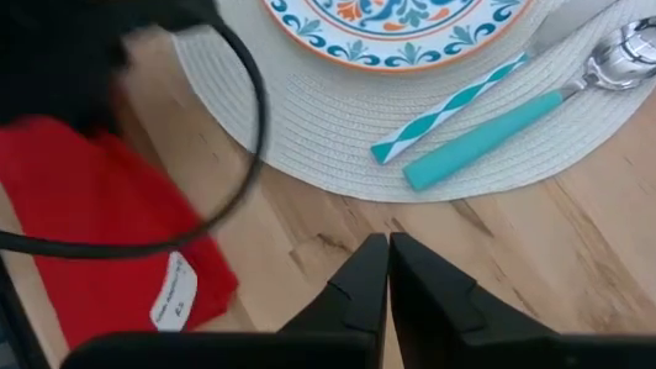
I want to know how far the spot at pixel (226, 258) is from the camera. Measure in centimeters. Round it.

27 centimeters

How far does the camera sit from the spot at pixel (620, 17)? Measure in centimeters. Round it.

25 centimeters

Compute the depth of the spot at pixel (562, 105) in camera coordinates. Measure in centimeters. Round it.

25 centimeters

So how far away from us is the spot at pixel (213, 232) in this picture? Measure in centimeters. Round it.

28 centimeters

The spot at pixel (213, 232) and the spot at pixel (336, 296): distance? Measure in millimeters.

224 millimeters

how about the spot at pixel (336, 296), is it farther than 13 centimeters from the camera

No

